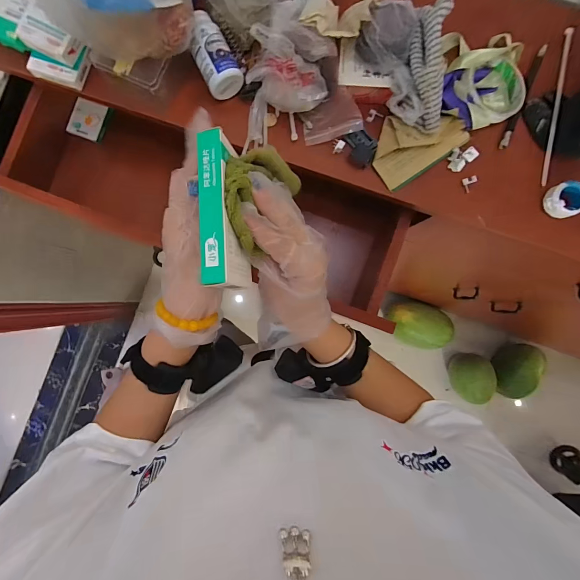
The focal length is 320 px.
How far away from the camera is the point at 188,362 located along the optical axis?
30.3 cm

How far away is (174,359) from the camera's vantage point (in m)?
0.29

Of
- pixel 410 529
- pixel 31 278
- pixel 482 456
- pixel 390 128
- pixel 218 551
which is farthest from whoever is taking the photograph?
pixel 31 278

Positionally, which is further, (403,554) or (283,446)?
(283,446)

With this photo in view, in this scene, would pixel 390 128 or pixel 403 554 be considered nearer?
pixel 403 554

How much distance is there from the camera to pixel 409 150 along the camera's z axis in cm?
47.3

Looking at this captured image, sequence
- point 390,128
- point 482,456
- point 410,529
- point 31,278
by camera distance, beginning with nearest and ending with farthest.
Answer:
point 410,529 → point 482,456 → point 390,128 → point 31,278

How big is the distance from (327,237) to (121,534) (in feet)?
1.74

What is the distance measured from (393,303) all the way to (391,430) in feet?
3.75

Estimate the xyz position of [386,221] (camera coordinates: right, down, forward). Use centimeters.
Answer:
(16.5, -12.4, 59.4)

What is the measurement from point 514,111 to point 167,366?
0.56 metres

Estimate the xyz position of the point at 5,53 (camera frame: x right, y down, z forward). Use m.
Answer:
(-0.446, -0.370, 0.445)

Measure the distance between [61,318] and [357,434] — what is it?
82.1 cm

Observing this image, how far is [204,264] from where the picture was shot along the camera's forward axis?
0.22 metres

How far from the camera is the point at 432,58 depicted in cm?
40.3

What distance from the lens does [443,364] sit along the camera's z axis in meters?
1.58

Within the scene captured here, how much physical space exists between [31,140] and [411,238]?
1.23m

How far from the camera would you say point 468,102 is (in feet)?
1.52

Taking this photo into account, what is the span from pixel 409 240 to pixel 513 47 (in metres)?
0.87

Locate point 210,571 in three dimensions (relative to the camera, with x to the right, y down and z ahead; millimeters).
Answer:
(-44, 151, 174)

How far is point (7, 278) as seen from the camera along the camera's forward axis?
60.5 cm

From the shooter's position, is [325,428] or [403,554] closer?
[403,554]

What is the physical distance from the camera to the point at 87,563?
0.17m
